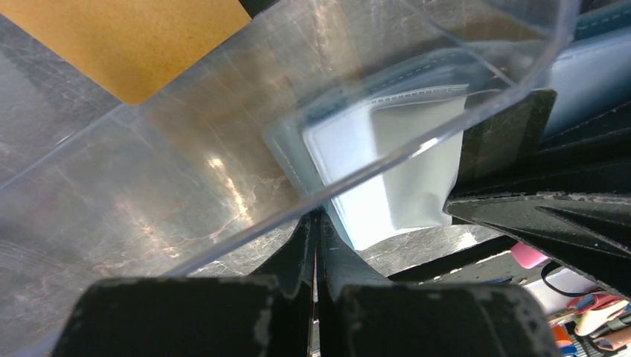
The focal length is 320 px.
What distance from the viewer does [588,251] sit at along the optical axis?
0.122 m

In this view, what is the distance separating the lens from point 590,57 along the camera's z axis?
0.113m

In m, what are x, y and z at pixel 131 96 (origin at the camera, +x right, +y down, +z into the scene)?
(-0.044, -0.020, 0.075)

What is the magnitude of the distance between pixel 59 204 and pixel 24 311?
75 mm

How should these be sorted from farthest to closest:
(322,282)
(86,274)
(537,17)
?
(86,274) → (537,17) → (322,282)

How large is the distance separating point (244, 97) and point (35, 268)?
0.359ft

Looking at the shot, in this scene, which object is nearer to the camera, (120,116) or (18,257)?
(120,116)

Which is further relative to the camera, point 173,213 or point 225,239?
point 225,239

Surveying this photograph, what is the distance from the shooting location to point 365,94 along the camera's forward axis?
0.109 metres

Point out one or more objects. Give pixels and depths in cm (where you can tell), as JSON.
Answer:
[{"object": "holder", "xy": [386, 196], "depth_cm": 14.6}, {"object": "clear plastic box", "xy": [223, 149]}, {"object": "gold-orange credit card", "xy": [133, 37], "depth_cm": 6.6}]

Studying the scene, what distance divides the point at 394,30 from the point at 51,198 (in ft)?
0.397

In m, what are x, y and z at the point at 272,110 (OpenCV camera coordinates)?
(-0.016, -0.023, 0.104)

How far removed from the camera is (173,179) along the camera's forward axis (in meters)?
0.113

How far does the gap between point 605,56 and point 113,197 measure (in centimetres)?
18.0

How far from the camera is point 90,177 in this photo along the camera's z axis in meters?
0.102

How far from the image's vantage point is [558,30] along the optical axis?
0.112m

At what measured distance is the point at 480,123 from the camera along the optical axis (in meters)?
0.124

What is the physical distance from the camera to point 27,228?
0.359 feet
